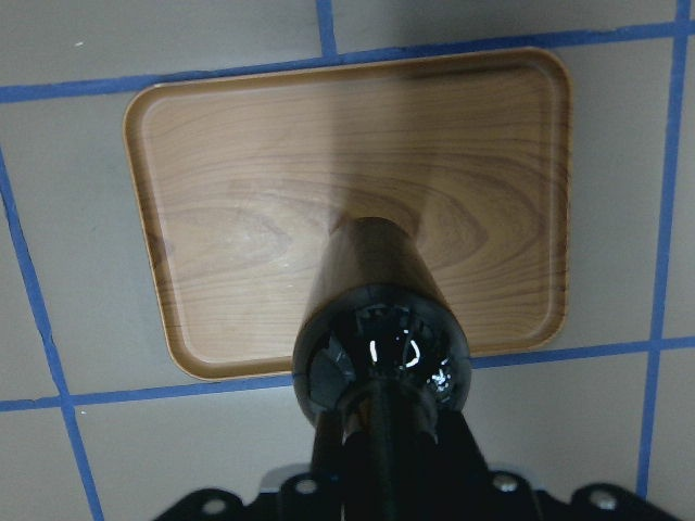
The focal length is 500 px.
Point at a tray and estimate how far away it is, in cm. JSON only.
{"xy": [447, 147], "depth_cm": 36.0}
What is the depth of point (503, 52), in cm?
34.2
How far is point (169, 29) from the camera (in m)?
0.34
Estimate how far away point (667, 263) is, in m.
0.39
